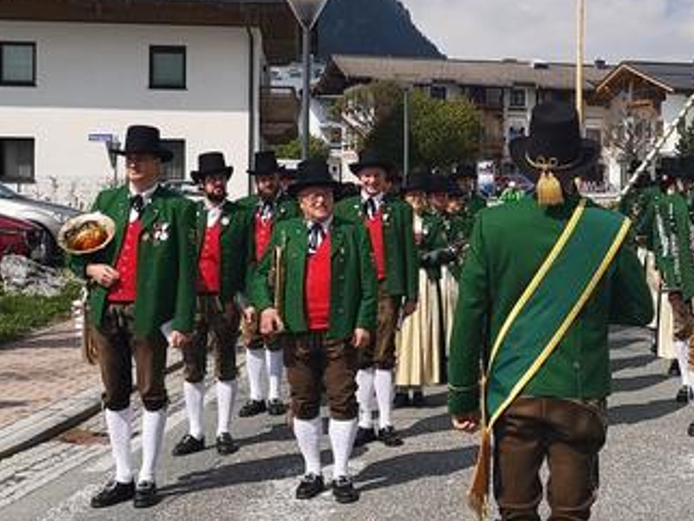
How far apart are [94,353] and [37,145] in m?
31.9

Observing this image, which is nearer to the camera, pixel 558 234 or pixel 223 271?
pixel 558 234

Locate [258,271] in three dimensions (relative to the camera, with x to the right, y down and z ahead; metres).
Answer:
(-0.54, 0.07, 7.59)

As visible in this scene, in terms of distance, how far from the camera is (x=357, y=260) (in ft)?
24.4

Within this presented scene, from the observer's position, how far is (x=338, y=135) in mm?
76135

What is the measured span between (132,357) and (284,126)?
4338cm

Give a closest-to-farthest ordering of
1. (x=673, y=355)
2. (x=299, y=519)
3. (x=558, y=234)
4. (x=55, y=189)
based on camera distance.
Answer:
(x=558, y=234)
(x=299, y=519)
(x=673, y=355)
(x=55, y=189)

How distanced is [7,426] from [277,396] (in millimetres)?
2232

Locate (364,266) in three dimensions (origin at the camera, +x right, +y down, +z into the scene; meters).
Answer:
(0.11, 0.04, 7.38)

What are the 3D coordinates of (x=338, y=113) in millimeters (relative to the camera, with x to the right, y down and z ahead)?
(-449, -7905, 66053)

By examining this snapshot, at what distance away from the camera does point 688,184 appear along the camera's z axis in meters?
10.3

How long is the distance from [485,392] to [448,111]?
220ft

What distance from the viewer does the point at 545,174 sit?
4352mm

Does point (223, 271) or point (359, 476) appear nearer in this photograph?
point (359, 476)

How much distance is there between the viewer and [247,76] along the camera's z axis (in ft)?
122

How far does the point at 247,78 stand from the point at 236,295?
27891 millimetres

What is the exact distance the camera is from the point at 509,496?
172 inches

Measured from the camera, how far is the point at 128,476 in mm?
7258

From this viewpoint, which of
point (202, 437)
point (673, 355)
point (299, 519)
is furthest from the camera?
point (673, 355)

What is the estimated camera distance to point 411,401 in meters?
10.8

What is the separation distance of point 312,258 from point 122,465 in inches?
64.8

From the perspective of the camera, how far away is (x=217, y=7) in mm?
36695

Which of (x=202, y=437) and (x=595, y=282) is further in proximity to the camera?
(x=202, y=437)
